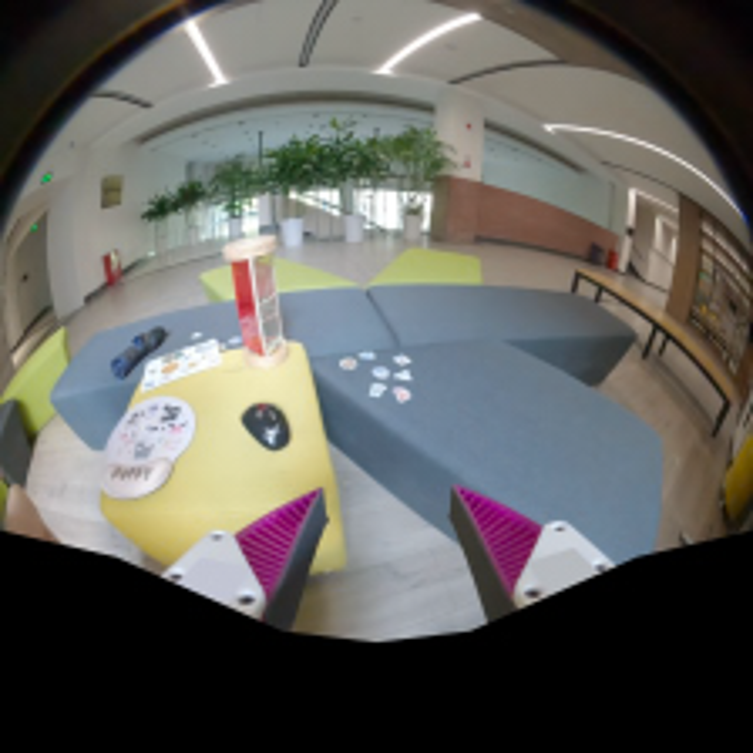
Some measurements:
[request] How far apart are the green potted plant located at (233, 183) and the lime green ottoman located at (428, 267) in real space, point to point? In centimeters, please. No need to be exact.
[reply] 542
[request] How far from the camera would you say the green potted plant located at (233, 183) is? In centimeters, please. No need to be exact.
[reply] 436
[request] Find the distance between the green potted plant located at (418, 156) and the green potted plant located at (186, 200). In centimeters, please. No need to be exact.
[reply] 459
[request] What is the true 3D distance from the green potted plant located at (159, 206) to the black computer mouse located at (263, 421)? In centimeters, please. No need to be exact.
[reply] 674
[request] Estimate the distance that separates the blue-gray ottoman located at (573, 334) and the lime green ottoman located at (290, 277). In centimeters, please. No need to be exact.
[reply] 114
